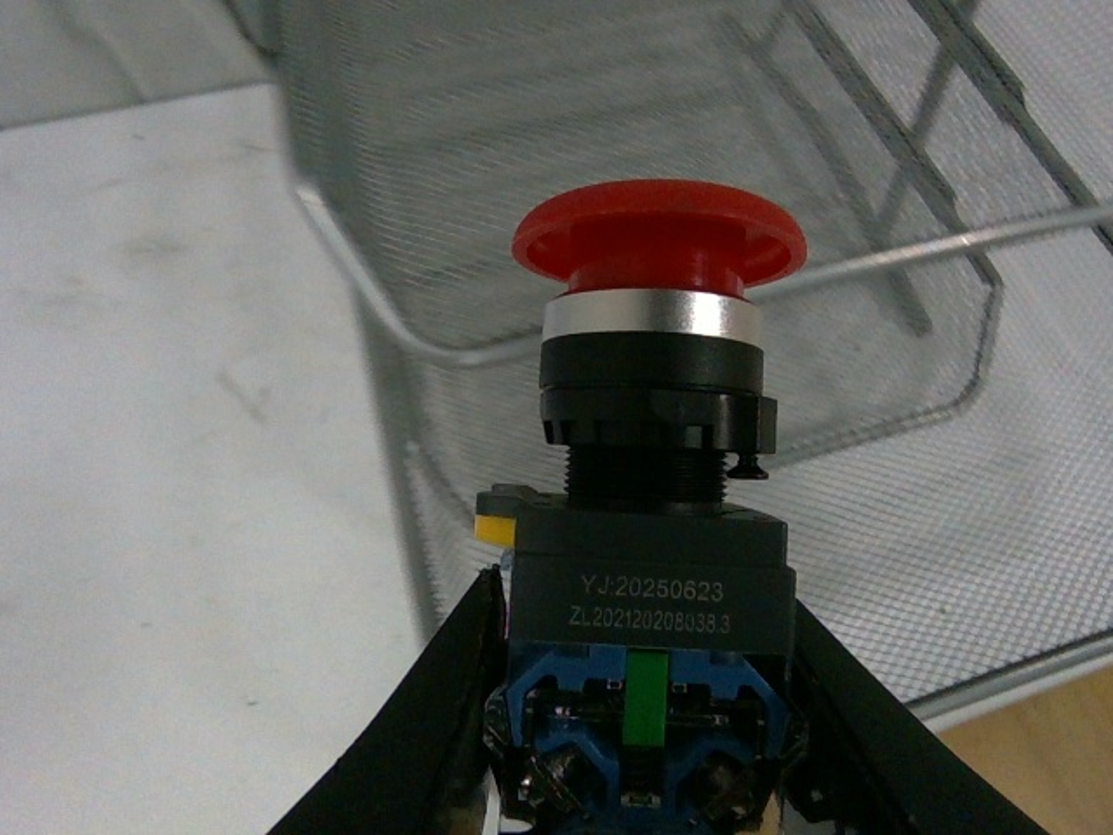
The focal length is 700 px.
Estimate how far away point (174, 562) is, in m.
0.309
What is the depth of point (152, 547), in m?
0.313
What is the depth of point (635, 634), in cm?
7.4
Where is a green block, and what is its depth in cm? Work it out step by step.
Location: (647, 665)
Endpoints: (643, 744), (649, 651)
Span in pixels = √((649 − 643)² + (744 − 651)²) = 93 px
Physical span ≈ 1.0 cm
Depth = focal length × physical span / span in pixels = 700 × 1.0 / 93 = 7.5 cm
